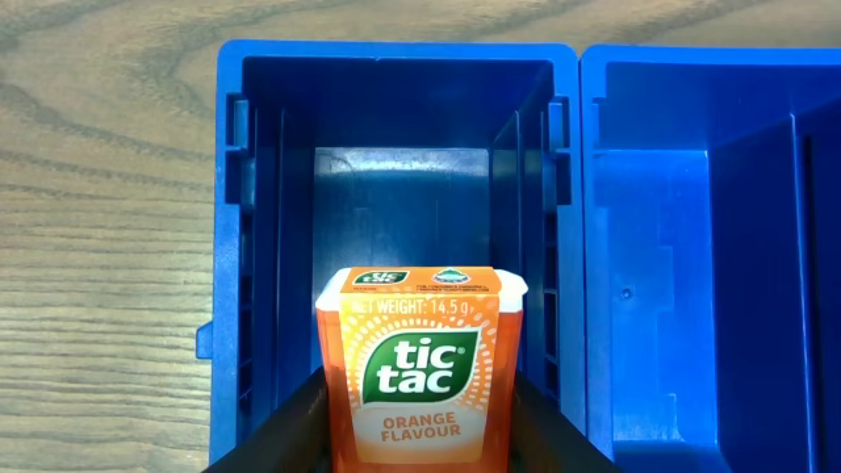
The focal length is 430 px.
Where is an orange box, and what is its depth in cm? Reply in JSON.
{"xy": [418, 323], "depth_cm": 7.3}
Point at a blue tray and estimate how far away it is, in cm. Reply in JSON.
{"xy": [408, 158], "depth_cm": 19.4}
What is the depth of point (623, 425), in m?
0.187
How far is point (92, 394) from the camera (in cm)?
19.1
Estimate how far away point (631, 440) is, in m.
0.187
